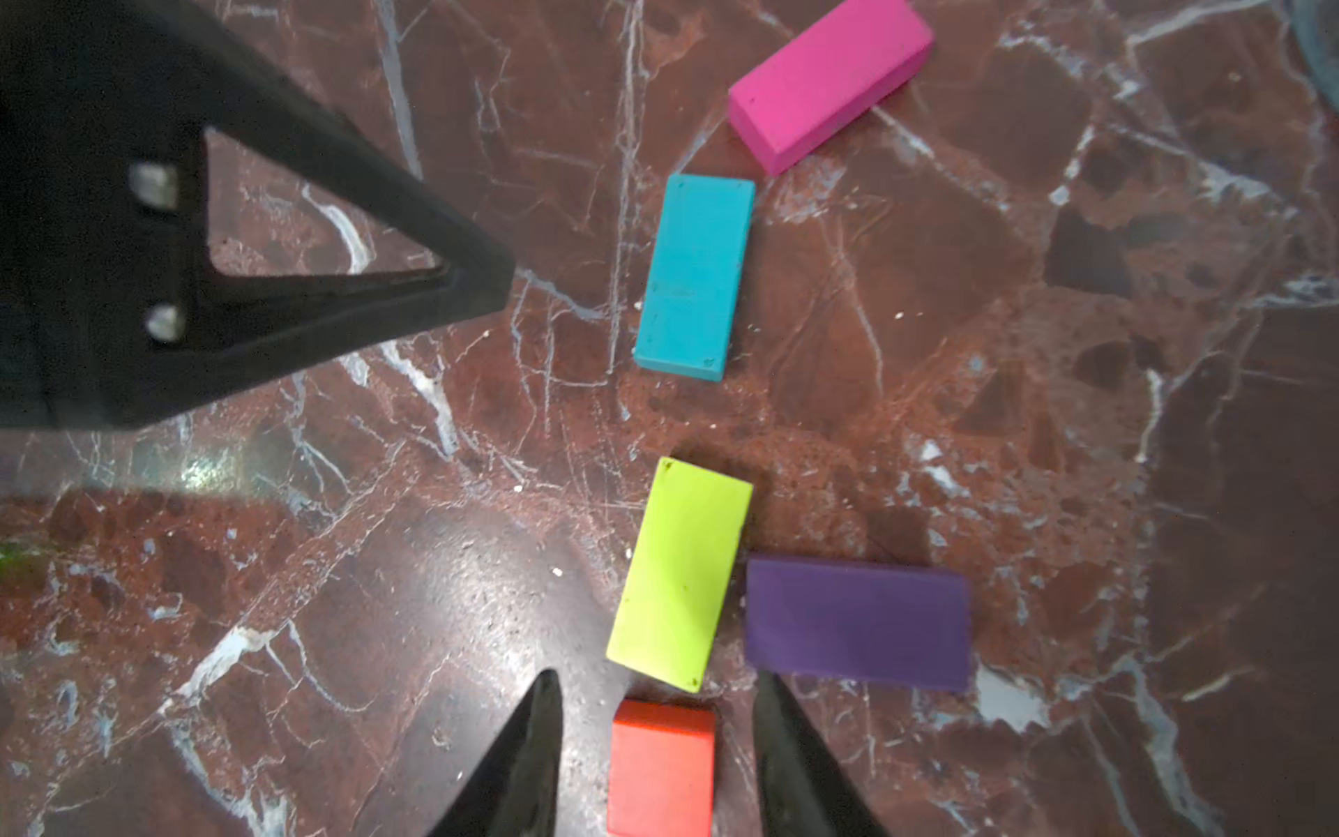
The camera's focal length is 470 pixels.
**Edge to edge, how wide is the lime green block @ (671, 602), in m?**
~0.029 meters

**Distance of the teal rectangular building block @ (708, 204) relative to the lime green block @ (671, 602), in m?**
~0.118 meters

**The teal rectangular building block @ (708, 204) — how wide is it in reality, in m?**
~0.029 meters

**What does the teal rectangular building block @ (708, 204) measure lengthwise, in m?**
~0.062 meters

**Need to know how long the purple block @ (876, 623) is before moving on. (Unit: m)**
~0.061 meters

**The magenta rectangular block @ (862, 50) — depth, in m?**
~0.153 meters

